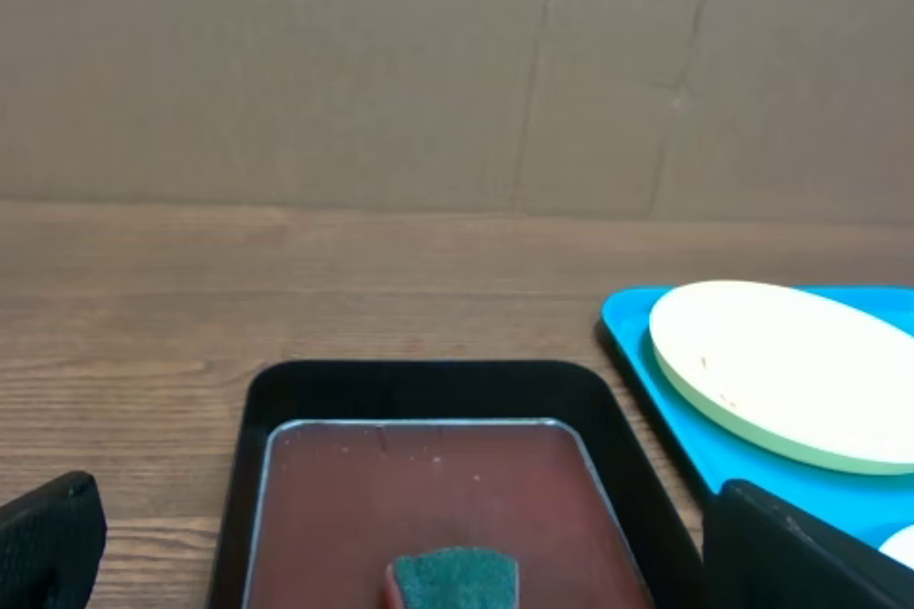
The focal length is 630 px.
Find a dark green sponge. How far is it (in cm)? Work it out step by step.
Pixel: (457, 583)
Edges: (389, 588), (518, 588)
Span in the image = 518 − 389 = 129 px
Physical span ≈ 4.9 cm
Depth = focal length × physical span ÷ span in the image = 630 × 4.9 ÷ 129 = 23.9 cm
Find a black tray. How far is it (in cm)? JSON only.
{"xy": [303, 389], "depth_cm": 33.5}
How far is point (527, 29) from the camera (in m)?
0.56
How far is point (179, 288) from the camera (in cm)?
47.1
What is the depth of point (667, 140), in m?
0.61
